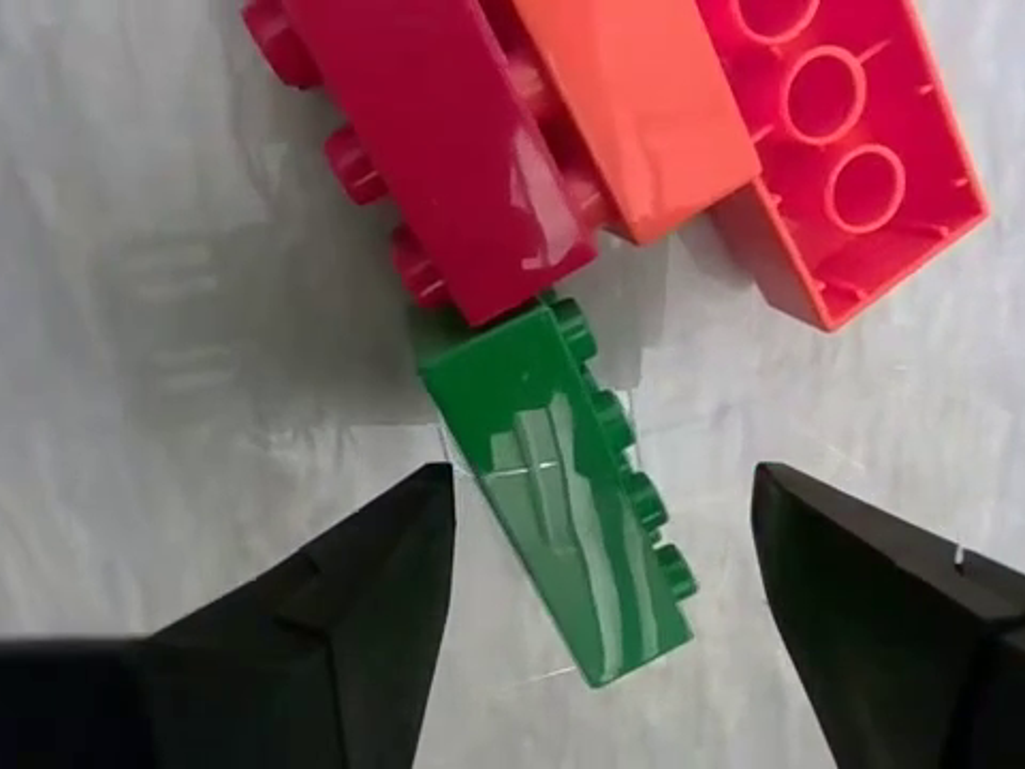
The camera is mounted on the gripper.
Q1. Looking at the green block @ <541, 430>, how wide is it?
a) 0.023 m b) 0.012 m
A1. a

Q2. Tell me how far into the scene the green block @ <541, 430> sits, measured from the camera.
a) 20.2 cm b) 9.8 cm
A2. b

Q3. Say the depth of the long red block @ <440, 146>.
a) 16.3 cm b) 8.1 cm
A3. b

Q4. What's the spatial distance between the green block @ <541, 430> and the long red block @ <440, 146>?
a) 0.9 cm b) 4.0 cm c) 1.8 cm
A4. b

